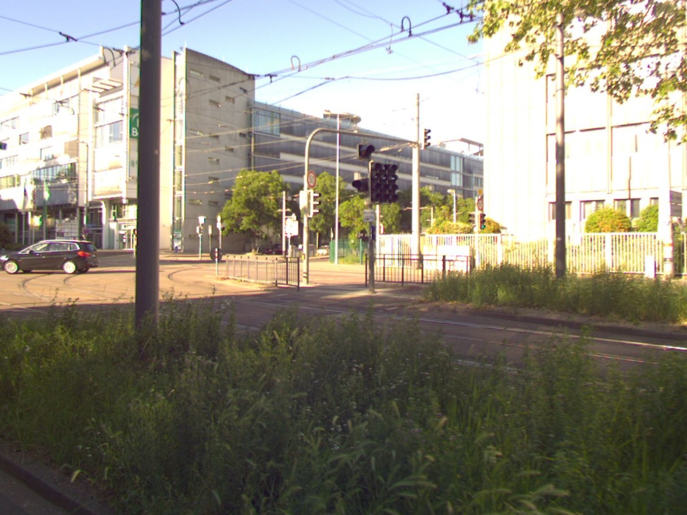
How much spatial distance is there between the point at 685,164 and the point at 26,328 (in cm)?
4260

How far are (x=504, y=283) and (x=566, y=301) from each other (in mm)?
1414

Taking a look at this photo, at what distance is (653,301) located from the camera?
1090 centimetres

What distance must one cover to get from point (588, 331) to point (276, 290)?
9799 mm

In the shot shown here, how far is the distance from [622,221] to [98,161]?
65.0 meters

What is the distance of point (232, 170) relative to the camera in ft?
255

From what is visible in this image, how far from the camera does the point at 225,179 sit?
7650 cm

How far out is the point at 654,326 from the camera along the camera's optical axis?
9.86 meters

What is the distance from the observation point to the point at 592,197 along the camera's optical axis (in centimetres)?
4423

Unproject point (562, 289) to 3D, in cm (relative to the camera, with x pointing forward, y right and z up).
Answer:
(1220, 448, -63)

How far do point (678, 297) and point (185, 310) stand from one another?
964 cm

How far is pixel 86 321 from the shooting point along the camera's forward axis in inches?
427

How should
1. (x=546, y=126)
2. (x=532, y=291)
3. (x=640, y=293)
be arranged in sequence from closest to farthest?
(x=640, y=293), (x=532, y=291), (x=546, y=126)

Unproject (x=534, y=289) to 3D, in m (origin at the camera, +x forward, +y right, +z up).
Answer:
(12.57, 4.03, -0.63)

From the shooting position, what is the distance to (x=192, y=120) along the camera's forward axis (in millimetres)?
71077

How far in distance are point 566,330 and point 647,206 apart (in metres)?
36.4

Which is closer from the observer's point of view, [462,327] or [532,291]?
[462,327]

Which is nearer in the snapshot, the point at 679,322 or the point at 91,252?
the point at 679,322

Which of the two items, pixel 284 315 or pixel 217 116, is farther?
pixel 217 116

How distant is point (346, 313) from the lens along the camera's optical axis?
12555 mm

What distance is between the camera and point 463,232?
124 ft

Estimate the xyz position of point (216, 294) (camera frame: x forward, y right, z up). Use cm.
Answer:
(500, -111, -32)

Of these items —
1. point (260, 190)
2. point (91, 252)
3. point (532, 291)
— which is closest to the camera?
point (532, 291)
